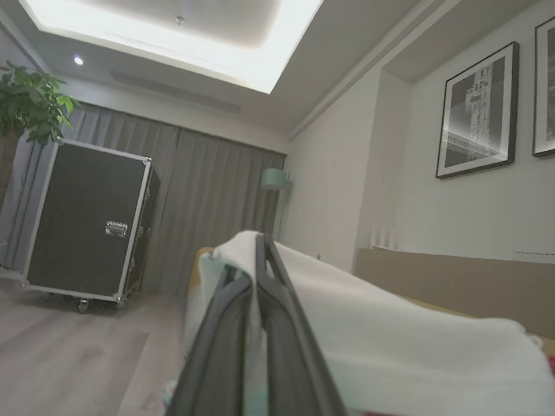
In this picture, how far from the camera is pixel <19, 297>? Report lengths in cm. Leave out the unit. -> 193.8
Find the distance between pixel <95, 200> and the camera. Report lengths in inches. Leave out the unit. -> 80.5
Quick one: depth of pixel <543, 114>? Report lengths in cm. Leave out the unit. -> 124.5
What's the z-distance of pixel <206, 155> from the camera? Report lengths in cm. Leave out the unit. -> 344.2
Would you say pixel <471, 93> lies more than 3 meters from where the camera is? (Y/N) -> N
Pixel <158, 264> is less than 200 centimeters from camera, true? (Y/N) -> N
